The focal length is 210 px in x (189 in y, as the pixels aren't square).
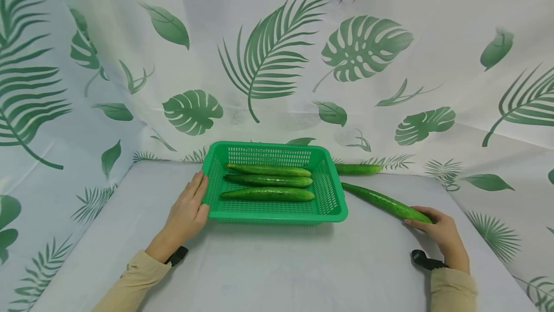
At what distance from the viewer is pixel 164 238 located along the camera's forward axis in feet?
1.298

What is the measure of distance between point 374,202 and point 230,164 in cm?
43.5

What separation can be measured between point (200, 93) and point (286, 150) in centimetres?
29.6

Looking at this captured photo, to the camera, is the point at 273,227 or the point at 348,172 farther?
the point at 348,172

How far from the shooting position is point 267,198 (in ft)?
1.871

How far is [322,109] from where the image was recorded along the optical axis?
0.510m

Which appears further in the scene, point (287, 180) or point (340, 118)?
point (287, 180)

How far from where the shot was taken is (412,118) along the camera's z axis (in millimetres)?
495

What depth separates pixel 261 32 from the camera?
14.81 inches

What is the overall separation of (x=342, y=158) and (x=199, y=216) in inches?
18.52

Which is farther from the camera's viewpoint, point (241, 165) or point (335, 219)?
point (241, 165)

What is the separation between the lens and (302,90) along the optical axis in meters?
0.470

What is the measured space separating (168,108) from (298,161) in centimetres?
40.1

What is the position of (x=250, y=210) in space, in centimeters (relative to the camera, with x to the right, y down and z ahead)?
(-4.9, 16.1, 56.5)

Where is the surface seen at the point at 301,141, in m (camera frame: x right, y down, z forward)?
(0.096, -0.048, 0.618)

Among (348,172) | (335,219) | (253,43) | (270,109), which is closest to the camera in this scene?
(253,43)

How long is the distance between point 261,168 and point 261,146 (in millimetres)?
73

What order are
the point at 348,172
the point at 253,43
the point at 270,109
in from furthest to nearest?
1. the point at 348,172
2. the point at 270,109
3. the point at 253,43

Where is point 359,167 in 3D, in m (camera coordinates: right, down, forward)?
(0.294, 0.040, 0.677)

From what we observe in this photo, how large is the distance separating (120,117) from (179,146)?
159 millimetres

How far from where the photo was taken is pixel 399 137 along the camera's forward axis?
1.819 feet

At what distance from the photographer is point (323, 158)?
0.605 metres

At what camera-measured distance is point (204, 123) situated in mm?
563
